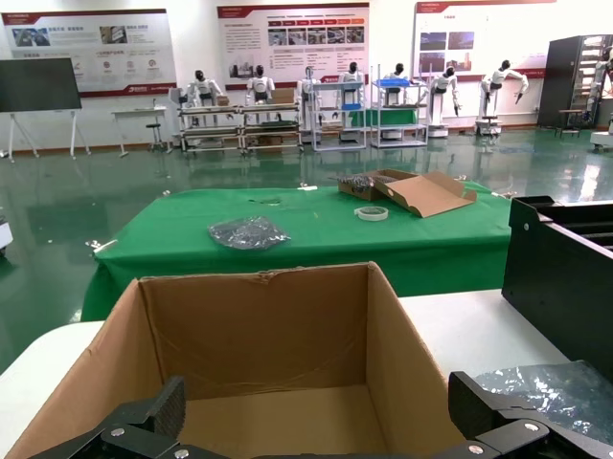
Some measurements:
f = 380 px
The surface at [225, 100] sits 6.27 metres from the camera.
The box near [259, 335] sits 0.40 metres from the camera.
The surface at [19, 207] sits 4.16 metres from the camera.
